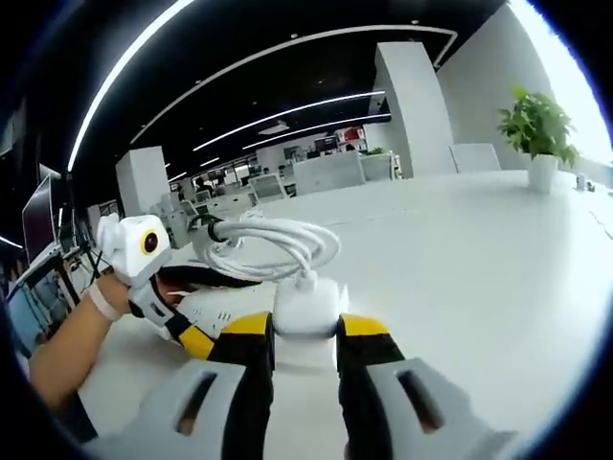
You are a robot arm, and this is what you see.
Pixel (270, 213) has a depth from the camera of 81cm.
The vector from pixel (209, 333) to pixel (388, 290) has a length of 19cm.
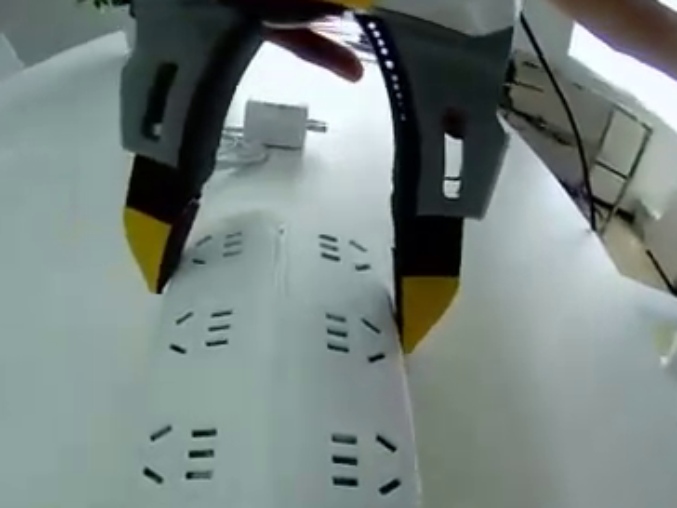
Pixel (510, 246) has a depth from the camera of 25cm.
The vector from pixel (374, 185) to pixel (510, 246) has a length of 10cm.
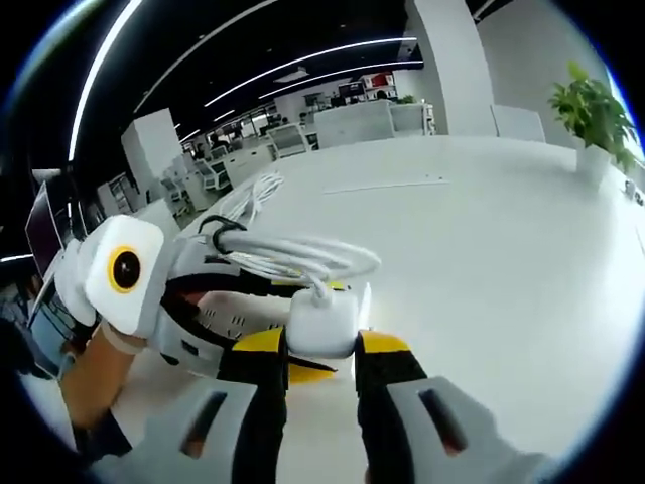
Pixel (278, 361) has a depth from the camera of 8cm.
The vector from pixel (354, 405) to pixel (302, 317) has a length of 9cm.
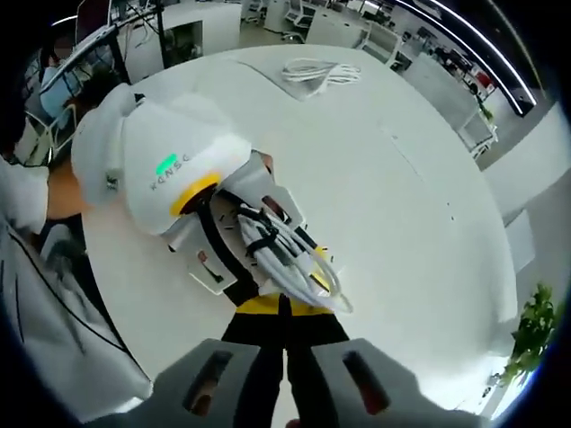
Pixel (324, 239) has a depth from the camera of 23cm.
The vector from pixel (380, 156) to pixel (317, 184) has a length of 16cm.
